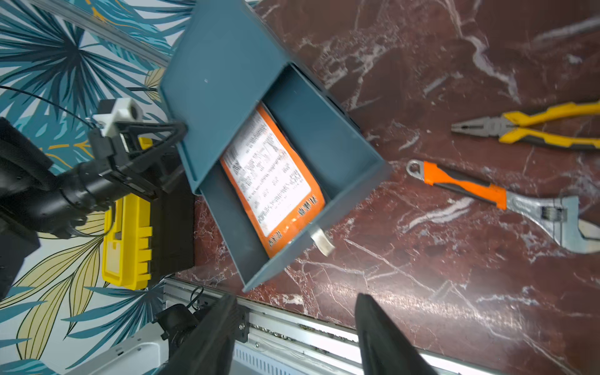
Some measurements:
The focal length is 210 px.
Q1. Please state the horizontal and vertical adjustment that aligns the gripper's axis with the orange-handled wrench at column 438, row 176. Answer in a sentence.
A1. Shift 0.201 m to the right and 0.036 m down.

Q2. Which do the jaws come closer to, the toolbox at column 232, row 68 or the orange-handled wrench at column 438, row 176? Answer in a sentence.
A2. Closer one's the toolbox.

